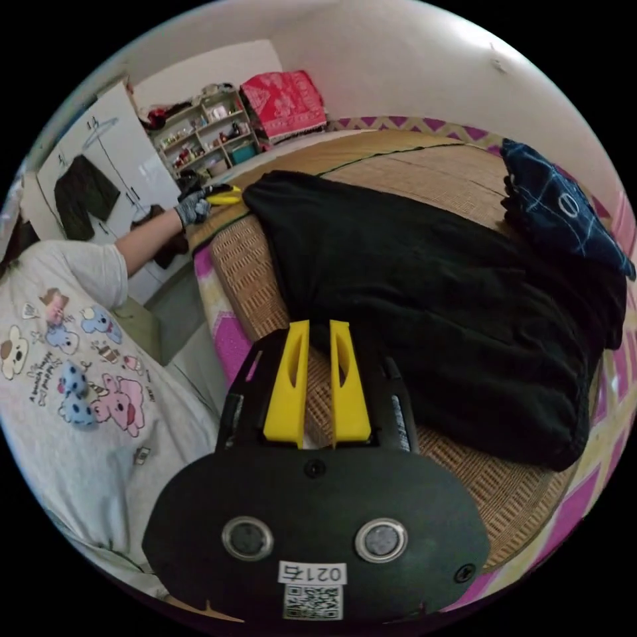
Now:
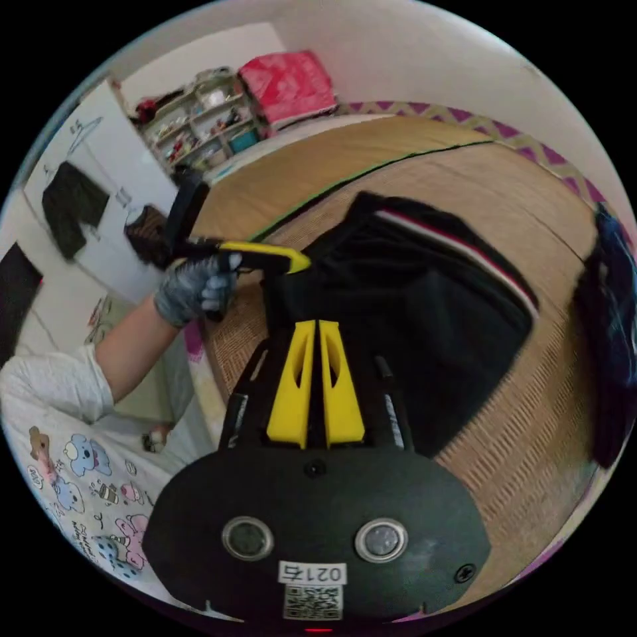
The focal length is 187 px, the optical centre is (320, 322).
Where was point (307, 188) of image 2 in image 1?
hidden
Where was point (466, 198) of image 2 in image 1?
[416, 176]
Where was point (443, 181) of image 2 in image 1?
[401, 169]
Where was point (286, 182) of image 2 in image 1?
hidden
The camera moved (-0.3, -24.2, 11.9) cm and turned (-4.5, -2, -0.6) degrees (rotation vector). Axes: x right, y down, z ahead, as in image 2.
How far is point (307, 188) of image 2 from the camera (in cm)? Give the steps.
Match in image 1: hidden, so can't triangulate
Depth by eye ≈ 48.4 cm
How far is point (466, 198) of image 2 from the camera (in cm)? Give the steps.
Match in image 1: (416, 176)
Lens distortion: too large to triangulate
Depth by eye ≈ 31.9 cm
